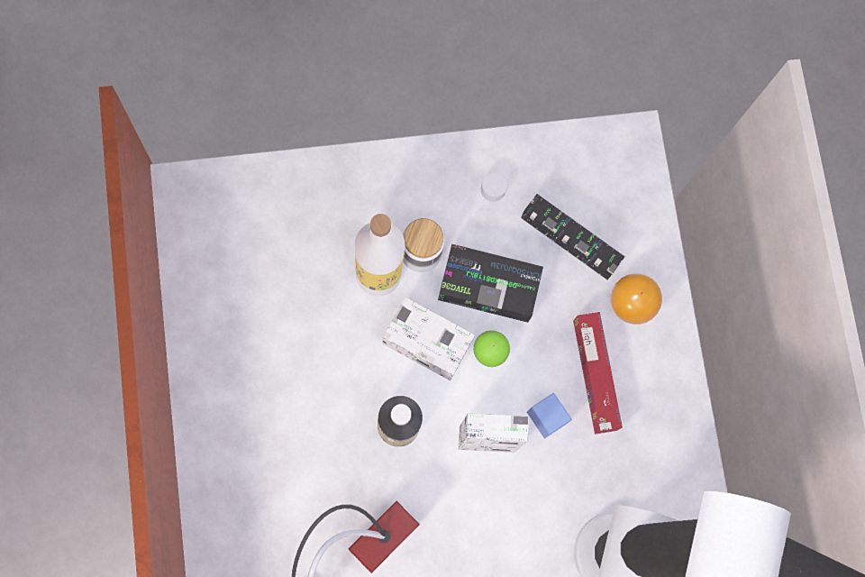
The jar located at (x=423, y=244) has a depth from the camera of 6.5 feet.
Ranking the box located at (x=490, y=283) and the spot at (x=707, y=353) by depth, the farther comes out as the spot at (x=707, y=353).
The Euclidean distance from the box located at (x=490, y=283) to the jar located at (x=423, y=244) measures 0.4 feet.
